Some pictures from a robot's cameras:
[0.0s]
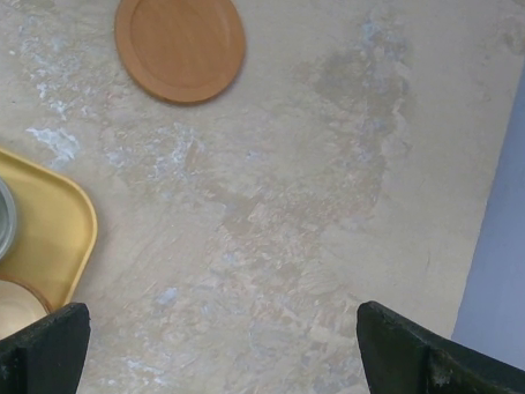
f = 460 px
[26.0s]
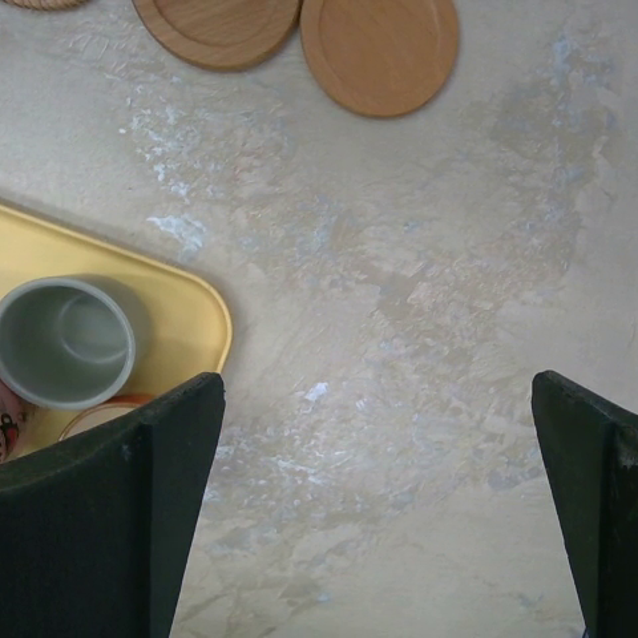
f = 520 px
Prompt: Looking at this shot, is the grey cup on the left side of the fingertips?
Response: Yes

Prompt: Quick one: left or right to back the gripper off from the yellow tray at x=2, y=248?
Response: Right

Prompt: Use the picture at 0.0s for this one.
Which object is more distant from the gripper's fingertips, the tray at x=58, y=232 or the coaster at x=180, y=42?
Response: The coaster

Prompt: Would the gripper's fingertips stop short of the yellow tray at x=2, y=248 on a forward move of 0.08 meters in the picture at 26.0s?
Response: Yes

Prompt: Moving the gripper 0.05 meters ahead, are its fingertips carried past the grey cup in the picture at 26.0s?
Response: No

